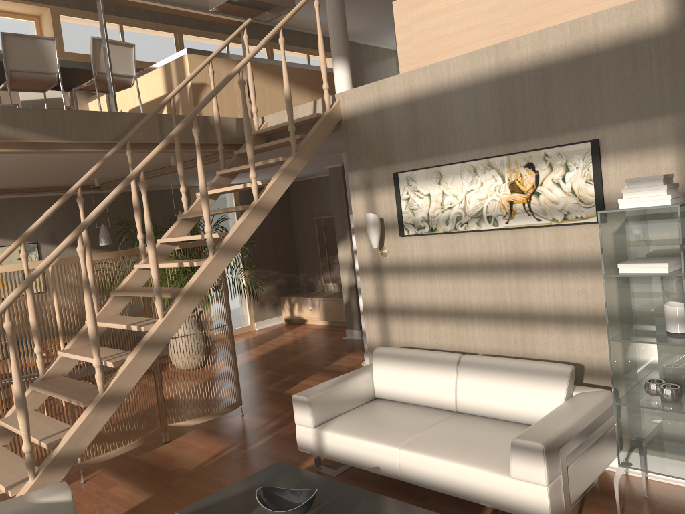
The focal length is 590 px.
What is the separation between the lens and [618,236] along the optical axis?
306 cm

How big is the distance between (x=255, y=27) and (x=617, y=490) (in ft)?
29.8

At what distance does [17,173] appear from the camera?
18.9 ft

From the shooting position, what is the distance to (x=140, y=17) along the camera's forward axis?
8.48m

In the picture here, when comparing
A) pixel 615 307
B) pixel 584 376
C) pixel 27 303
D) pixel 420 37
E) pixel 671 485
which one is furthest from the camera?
pixel 420 37

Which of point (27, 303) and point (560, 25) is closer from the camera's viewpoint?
point (560, 25)

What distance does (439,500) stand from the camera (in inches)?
137

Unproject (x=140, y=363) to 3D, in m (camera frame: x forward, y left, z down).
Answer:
(3.51, 1.20, 0.63)

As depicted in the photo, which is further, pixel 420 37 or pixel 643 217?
pixel 420 37

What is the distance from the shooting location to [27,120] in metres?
4.10

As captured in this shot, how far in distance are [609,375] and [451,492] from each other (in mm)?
1251

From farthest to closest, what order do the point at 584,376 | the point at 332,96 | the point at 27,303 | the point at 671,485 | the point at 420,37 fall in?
the point at 332,96, the point at 420,37, the point at 27,303, the point at 584,376, the point at 671,485

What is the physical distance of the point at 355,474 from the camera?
155 inches

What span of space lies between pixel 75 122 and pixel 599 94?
11.7ft

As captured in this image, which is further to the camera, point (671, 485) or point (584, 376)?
point (584, 376)

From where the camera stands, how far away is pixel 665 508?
312 centimetres

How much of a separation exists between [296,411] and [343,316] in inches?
201

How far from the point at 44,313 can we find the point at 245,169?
6.01ft

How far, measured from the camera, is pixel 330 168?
26.6 ft

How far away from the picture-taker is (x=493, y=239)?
4.01 meters

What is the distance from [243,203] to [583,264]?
6864 mm

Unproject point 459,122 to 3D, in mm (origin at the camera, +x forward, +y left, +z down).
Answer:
(4066, -805, -919)

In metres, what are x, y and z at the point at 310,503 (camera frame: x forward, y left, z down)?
(2.81, 0.15, 1.17)
